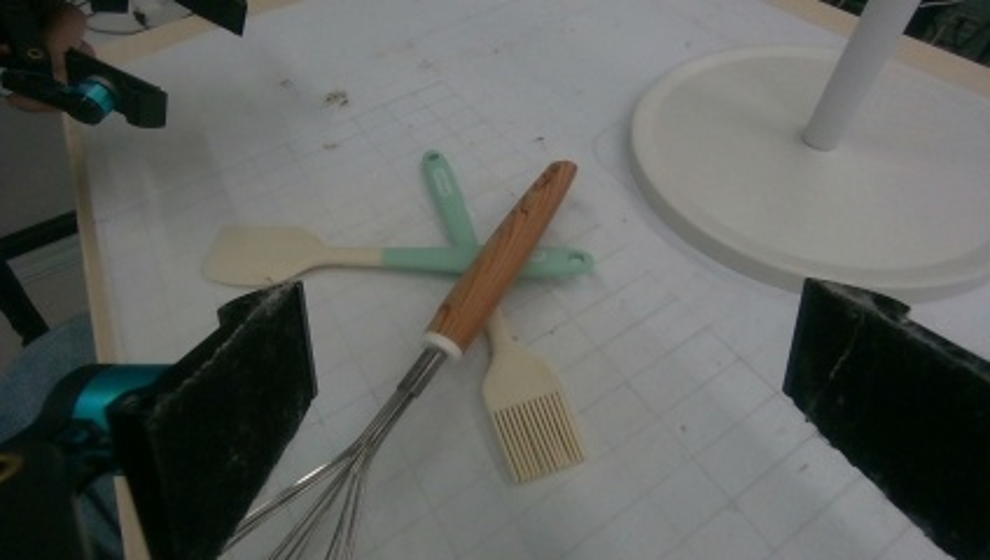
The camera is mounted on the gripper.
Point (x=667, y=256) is 0.0 cm above the table.
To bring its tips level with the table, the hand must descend 11.0 cm.
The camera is 20.4 cm above the table.
